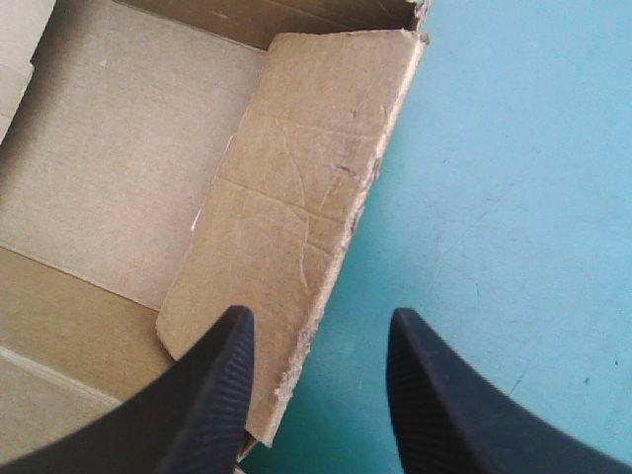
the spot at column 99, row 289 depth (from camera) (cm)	30.0
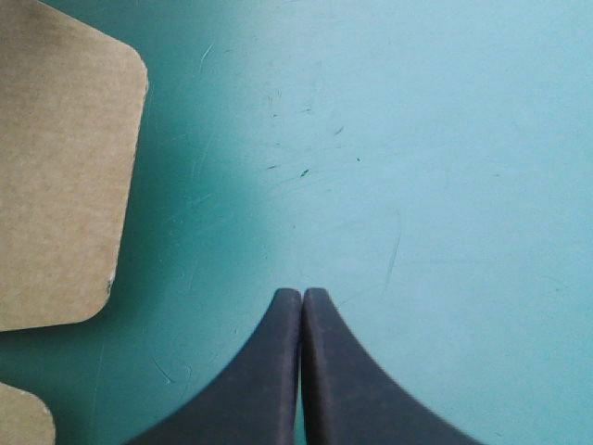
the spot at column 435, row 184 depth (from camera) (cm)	24.1
